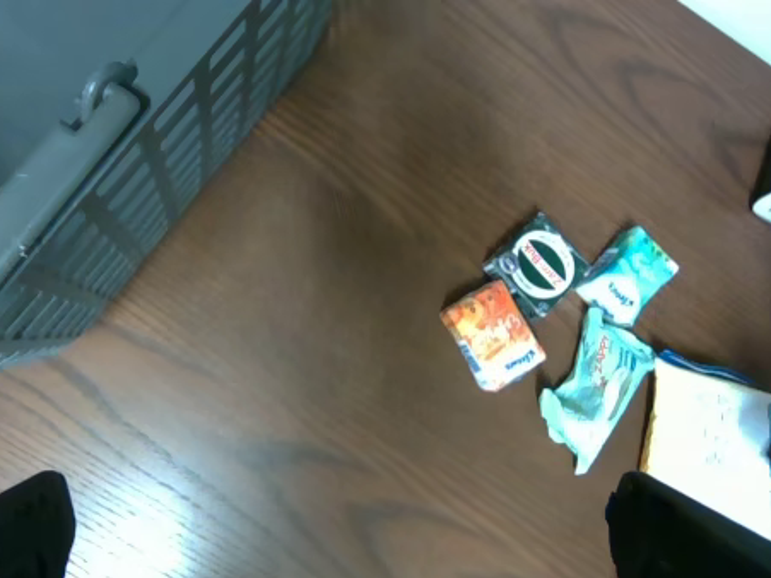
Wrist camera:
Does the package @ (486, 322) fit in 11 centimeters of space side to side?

Yes.

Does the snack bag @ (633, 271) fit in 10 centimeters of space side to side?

Yes.

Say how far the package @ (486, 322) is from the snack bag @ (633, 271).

Approx. 13.5 centimeters.

